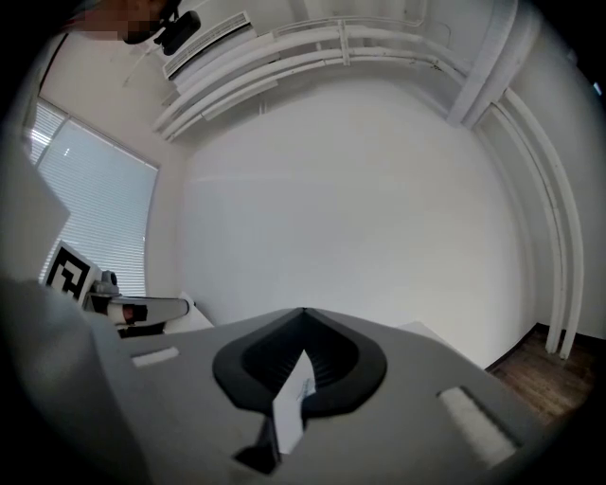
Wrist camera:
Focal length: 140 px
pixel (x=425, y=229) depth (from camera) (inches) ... 25
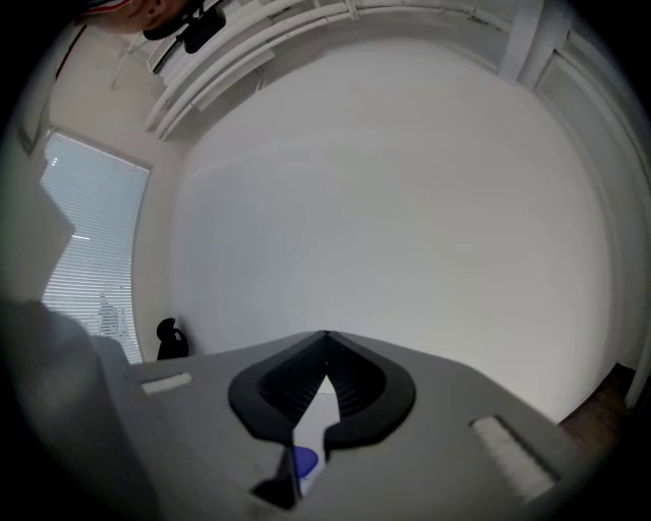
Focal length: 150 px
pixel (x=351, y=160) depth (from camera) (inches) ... 18
